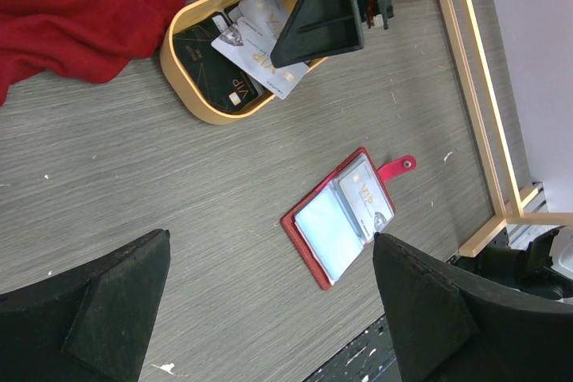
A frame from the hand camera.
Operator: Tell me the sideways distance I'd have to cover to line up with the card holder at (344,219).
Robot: right by 8.4 centimeters
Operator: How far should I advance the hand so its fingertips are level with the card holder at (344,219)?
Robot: 15.5 centimeters
